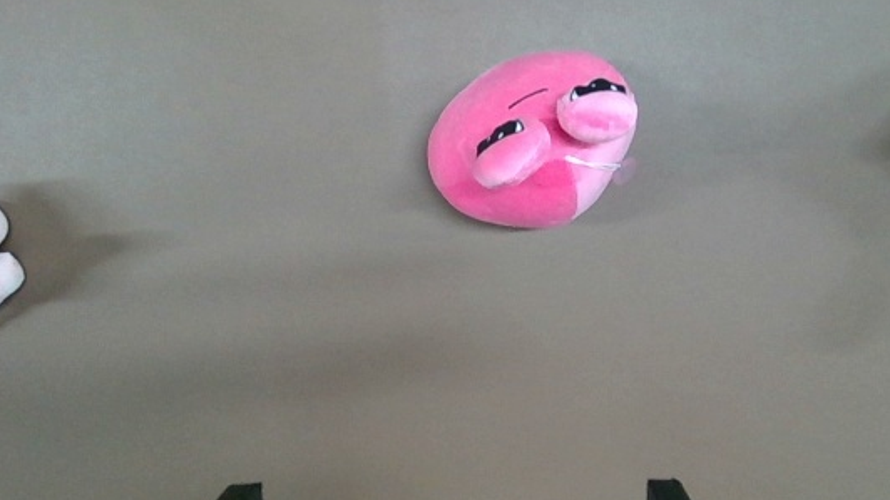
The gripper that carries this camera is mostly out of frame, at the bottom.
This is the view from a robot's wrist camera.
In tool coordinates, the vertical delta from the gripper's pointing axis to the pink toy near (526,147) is 10.1 cm up.
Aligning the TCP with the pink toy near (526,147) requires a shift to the right.
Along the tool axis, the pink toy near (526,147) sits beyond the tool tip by 30.7 cm.
